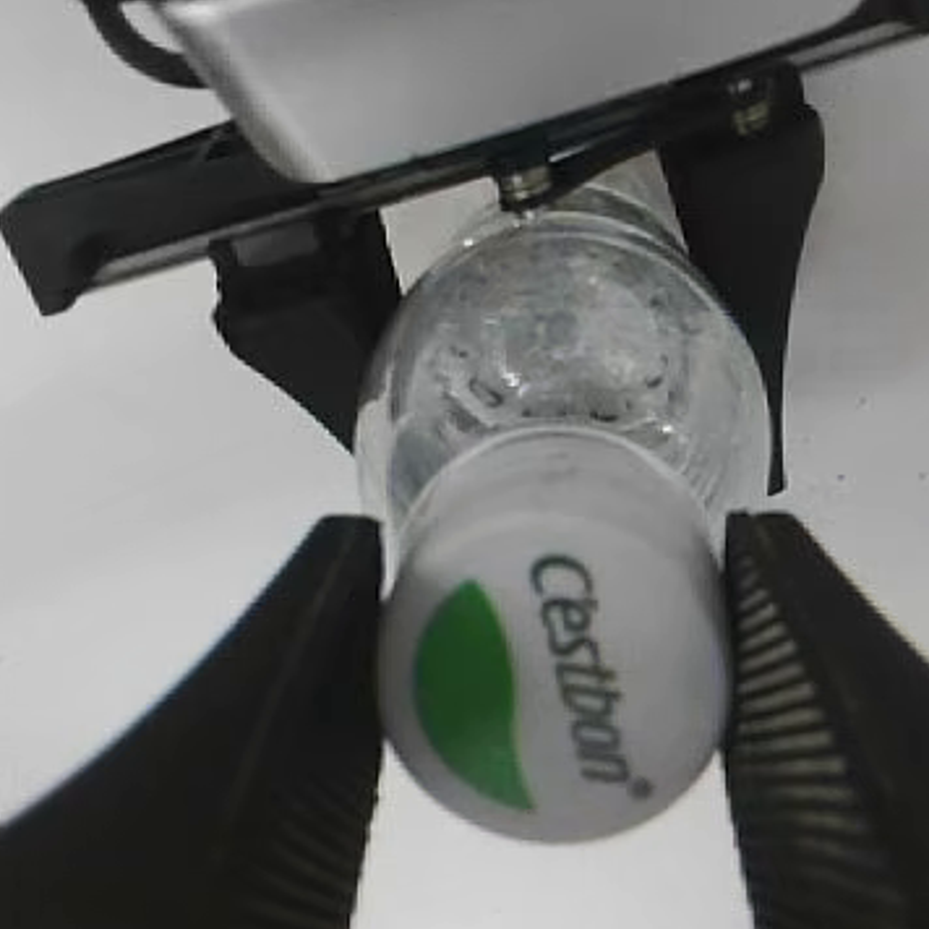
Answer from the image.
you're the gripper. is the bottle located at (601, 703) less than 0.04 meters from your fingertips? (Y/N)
Y

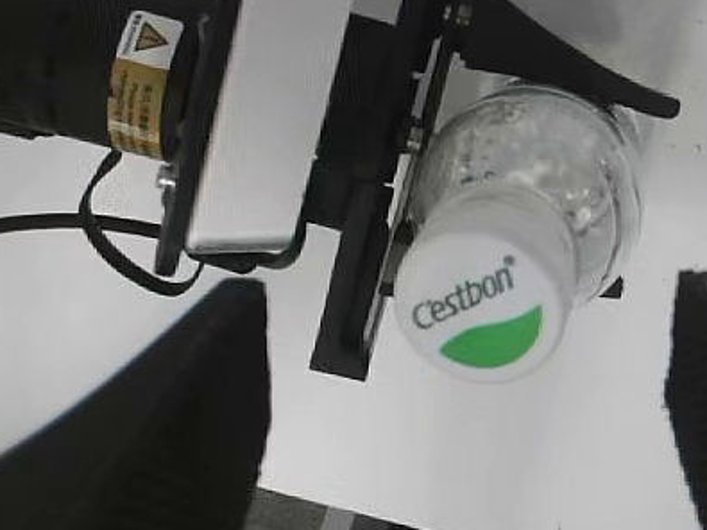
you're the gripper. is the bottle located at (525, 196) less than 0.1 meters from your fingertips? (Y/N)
Y

